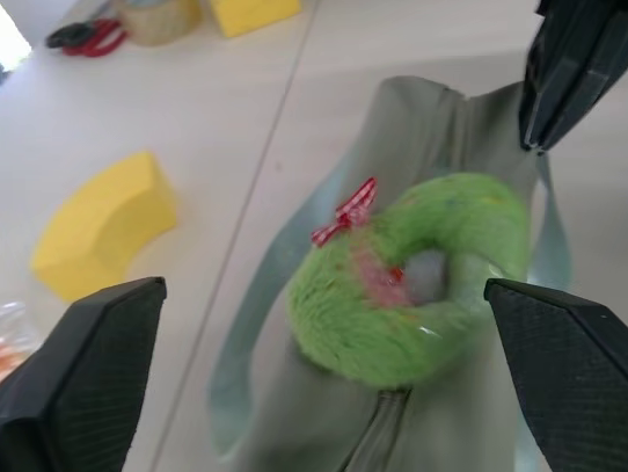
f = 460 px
Determine the vector, in inches, from the camera's origin to the lime-green fuzzy plush keychain, with components along x right, y down, z forward.
=> (0.8, 0.7, 4.8)
